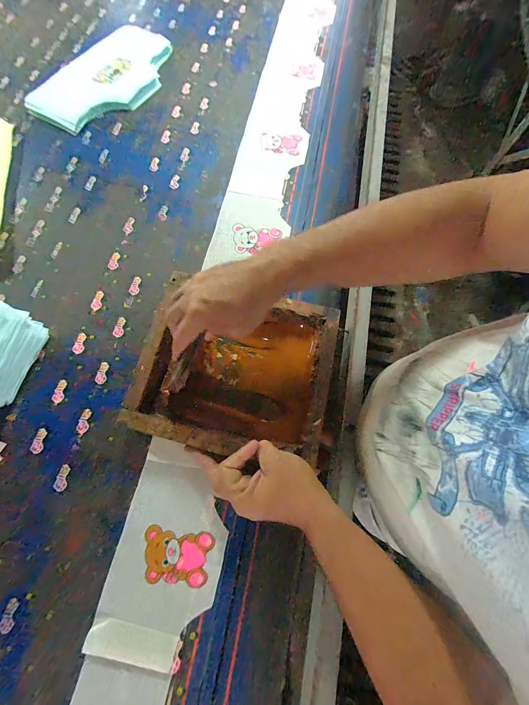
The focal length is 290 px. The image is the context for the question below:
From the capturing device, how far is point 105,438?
0.417 meters

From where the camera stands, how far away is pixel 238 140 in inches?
24.13

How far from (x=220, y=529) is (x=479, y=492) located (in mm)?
300

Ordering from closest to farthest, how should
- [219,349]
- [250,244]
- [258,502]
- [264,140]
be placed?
1. [258,502]
2. [219,349]
3. [250,244]
4. [264,140]

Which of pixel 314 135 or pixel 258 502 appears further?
pixel 314 135

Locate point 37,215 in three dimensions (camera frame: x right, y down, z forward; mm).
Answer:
(-413, -250, 535)

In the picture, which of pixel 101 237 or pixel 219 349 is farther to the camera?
pixel 101 237

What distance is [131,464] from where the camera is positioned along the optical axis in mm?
407

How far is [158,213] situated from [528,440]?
23.56 inches

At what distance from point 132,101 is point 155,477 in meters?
0.742

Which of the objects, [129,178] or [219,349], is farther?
[129,178]

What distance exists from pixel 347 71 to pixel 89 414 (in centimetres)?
96.8

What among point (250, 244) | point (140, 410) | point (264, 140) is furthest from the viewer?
point (264, 140)

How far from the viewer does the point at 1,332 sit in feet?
1.312

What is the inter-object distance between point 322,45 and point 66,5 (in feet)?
2.155

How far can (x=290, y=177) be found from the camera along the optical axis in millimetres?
577

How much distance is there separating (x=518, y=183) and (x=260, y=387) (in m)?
0.366

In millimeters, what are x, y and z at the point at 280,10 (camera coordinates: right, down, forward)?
(43, -943, 809)

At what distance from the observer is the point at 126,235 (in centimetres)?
52.1

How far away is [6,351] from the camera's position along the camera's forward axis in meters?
0.402

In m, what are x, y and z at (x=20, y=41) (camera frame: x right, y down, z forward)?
(-0.578, -0.737, 0.696)

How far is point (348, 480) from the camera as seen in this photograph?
1.231 feet

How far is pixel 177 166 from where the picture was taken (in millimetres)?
577
